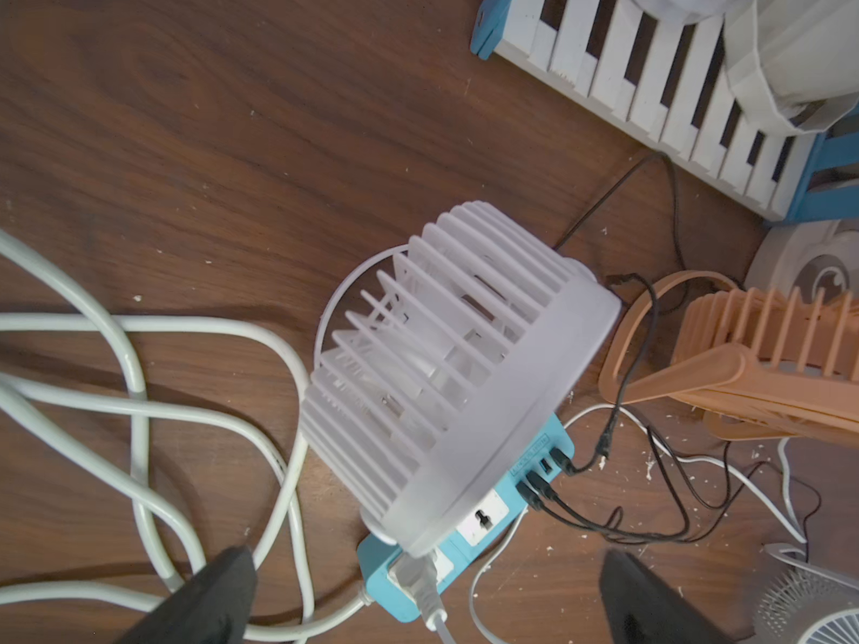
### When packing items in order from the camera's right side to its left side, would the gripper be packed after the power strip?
Yes

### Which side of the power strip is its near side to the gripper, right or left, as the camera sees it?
Left

